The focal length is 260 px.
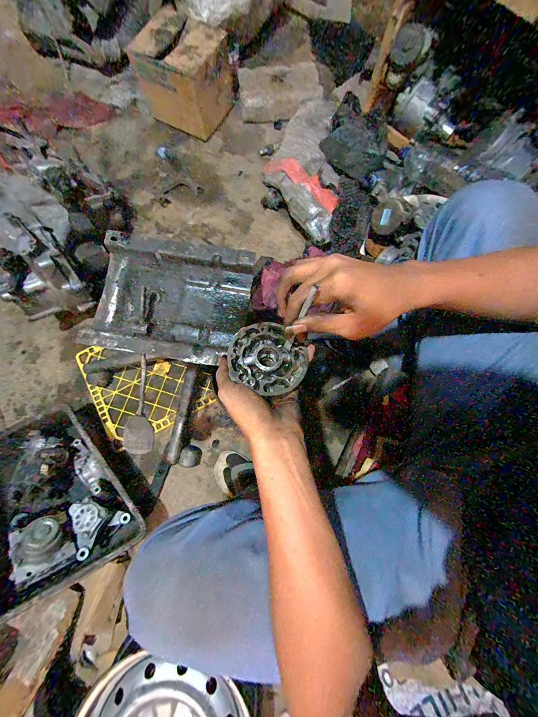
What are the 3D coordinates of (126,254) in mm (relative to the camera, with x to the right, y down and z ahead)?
(-215, -158, 399)

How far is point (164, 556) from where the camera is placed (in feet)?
0.923

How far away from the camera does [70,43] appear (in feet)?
2.995

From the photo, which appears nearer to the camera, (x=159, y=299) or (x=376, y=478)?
(x=159, y=299)

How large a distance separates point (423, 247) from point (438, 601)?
0.773m

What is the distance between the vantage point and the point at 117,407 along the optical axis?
751 millimetres

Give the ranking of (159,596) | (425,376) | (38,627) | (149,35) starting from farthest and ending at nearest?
(149,35), (38,627), (425,376), (159,596)

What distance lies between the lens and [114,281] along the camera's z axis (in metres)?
0.396

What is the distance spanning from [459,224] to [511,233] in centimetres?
12.0

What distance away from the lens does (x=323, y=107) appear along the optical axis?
789mm

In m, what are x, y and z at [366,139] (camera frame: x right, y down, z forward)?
(0.280, -0.628, 0.754)

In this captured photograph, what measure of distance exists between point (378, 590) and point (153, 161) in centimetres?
121.6

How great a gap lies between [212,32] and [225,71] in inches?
3.30

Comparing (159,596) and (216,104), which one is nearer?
(159,596)

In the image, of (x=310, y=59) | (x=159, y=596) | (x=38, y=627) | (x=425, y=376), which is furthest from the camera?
(x=310, y=59)

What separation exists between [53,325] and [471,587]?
1.098 metres

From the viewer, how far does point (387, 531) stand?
37.3cm

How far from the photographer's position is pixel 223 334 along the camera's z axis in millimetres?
391

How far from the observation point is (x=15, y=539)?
53.5 centimetres

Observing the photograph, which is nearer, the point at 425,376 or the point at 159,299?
the point at 159,299

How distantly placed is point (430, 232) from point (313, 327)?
66.5 cm

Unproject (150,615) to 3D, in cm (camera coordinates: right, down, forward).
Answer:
(-11.7, 25.5, 26.1)

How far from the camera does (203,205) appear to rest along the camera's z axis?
2.894 ft
